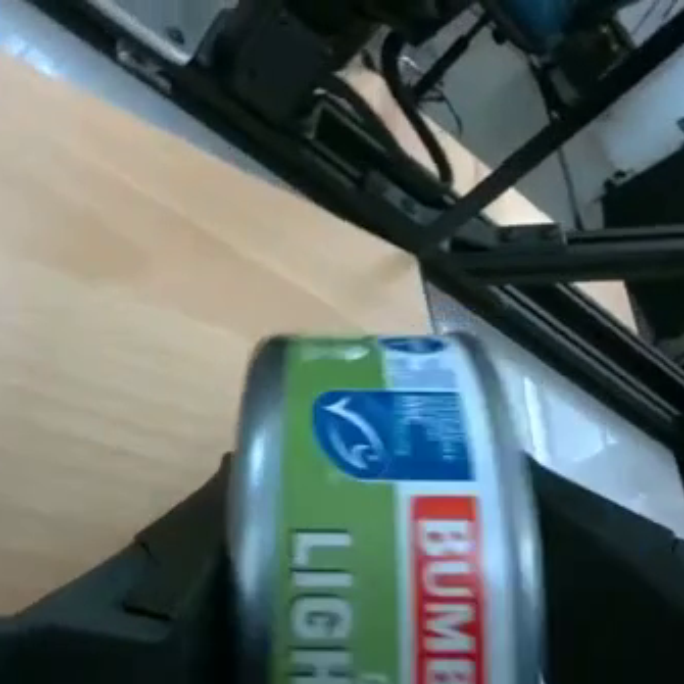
Straight-line range from the fingertips to the tuna can at pixel <382, 523>: 37 mm.
